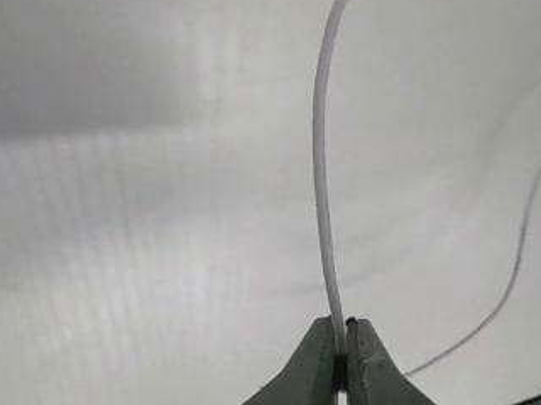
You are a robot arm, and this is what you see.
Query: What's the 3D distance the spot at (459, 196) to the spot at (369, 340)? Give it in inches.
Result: Roughly 4.8 in
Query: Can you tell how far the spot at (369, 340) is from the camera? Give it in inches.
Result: Roughly 4.8 in
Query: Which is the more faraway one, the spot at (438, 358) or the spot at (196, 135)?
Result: The spot at (438, 358)
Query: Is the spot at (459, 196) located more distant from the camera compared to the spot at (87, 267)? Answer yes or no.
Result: Yes
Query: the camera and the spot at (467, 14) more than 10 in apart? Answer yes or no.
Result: No
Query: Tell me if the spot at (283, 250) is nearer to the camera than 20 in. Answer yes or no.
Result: Yes
